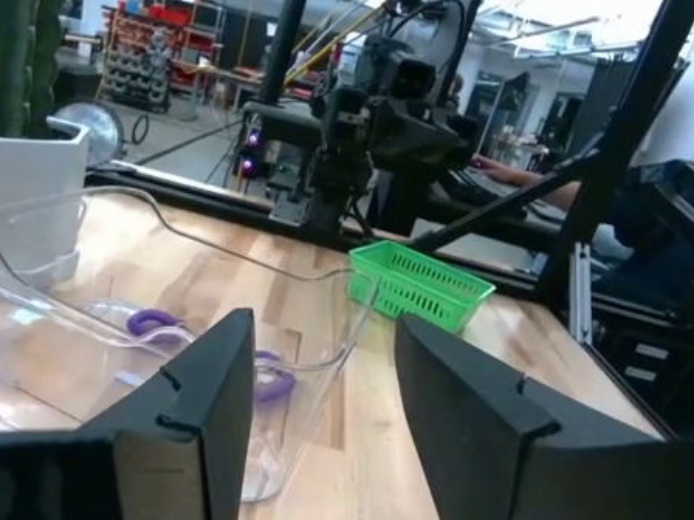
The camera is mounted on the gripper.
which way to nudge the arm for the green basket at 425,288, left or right Right
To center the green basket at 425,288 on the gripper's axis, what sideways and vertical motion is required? 0.127 m to the right; 0.155 m down
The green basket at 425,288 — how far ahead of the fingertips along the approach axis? ~0.361 m
